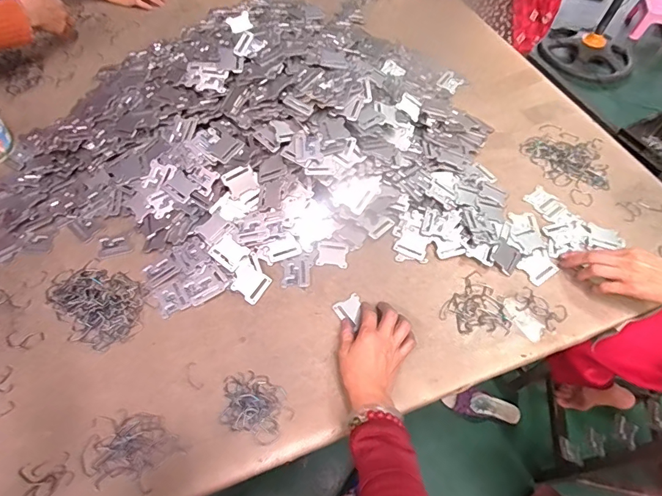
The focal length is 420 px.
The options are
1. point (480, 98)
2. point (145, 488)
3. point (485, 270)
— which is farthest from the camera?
point (480, 98)

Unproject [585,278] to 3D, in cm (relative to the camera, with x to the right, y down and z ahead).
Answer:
(37.0, 4.4, 65.1)

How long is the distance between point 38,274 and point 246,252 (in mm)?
304

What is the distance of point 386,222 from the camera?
689mm

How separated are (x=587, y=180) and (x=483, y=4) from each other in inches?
29.92

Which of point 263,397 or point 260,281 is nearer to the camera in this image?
point 263,397

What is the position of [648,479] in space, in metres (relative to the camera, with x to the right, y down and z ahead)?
(0.777, 0.570, 1.106)

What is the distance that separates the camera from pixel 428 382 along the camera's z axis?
0.564 m

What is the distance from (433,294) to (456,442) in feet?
2.708

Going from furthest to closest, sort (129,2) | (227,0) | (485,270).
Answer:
(227,0)
(129,2)
(485,270)

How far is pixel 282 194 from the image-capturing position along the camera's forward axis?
2.141 ft

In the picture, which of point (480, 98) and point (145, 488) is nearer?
point (145, 488)

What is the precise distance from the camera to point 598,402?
1.126 m

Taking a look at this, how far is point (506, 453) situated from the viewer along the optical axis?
1238 mm

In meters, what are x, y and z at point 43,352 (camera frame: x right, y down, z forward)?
(-0.380, 0.138, 0.531)

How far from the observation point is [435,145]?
0.771 m

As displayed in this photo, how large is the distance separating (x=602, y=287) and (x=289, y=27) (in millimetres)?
766

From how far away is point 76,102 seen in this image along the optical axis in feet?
2.574

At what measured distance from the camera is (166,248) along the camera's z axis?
62.5 cm

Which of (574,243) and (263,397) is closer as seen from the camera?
(263,397)

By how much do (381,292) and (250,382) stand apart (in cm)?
22.6

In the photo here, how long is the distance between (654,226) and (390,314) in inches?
19.79

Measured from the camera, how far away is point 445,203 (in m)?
0.713
